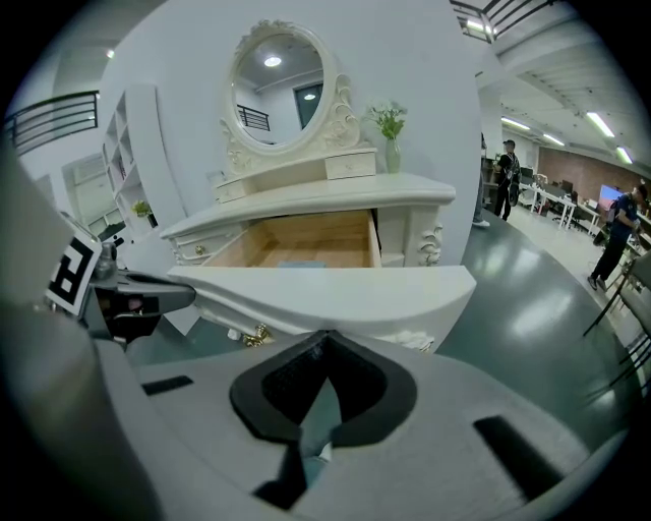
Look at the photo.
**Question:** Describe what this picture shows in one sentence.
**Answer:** A robot's gripper is in front of a white dressing table with an open drawer and an ornate oval mirror, while people stand in an office-like area in the background on the right.

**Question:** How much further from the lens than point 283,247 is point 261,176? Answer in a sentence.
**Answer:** From the camera, point 261,176 is more distant than point 283,247 by 202mm.

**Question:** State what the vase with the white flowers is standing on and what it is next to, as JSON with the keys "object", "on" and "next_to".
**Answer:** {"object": "vase with white flowers", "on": "dressing table", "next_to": "oval mirror"}

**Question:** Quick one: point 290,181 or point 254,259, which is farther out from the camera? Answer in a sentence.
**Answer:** Comparing point 290,181 and point 254,259, the more distant object is point 290,181.

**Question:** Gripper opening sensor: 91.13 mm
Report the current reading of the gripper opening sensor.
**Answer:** The gripper opening sensor reads 91.13 mm.

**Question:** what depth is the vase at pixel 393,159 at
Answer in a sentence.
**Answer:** The camera sees the vase at pixel 393,159 at a depth of 488mm.

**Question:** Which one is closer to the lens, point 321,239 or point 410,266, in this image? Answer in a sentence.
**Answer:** In this photo, of point 321,239 and point 410,266, the one closer to the camera is point 410,266.

